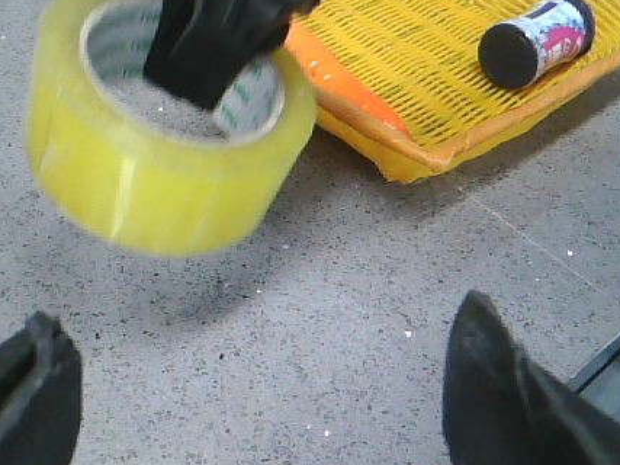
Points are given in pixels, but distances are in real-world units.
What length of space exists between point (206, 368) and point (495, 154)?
0.807 ft

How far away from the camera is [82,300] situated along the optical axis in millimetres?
361

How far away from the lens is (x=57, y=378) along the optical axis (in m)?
0.095

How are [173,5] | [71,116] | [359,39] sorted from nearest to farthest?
[71,116] < [173,5] < [359,39]

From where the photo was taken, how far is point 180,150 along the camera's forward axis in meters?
0.252

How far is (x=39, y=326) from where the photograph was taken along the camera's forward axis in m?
0.097

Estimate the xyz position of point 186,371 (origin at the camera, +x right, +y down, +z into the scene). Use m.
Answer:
(-0.059, 0.066, 0.339)

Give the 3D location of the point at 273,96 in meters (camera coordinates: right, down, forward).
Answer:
(-0.015, -0.057, 0.299)

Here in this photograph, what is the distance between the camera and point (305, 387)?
0.339 meters

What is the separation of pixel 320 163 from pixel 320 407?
172mm

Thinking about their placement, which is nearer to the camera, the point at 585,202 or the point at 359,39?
the point at 585,202

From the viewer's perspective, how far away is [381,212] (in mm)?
426

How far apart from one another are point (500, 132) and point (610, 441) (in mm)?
330

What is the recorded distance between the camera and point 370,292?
15.06 inches

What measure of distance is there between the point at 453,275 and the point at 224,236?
0.164m

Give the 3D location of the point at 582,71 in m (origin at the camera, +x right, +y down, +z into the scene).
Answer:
(0.162, -0.095, 0.430)

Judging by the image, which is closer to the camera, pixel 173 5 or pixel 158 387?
pixel 173 5

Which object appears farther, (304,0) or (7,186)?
(7,186)

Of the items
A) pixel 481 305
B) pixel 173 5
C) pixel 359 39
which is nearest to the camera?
pixel 481 305

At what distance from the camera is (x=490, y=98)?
50.6 cm

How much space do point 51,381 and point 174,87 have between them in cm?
21.5

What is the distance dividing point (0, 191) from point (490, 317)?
0.369 metres

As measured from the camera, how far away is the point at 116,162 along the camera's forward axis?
24.6 cm
